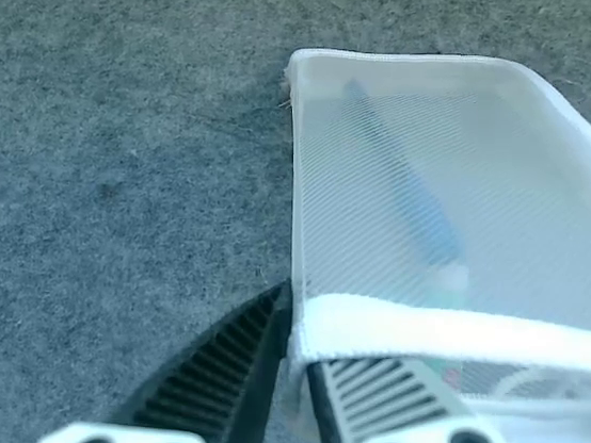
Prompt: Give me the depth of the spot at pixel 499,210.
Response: Depth: 22.6 centimetres.

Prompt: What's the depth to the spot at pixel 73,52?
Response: The depth is 30.6 centimetres.

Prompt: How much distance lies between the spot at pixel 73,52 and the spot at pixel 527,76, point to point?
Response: About 27.0 centimetres apart.

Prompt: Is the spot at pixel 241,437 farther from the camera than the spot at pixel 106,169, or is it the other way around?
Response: The spot at pixel 106,169 is the more distant one.

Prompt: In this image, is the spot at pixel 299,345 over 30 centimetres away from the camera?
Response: No.

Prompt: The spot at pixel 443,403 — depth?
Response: 8.4 centimetres.

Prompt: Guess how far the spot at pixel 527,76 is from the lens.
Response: It's about 25.9 centimetres away.

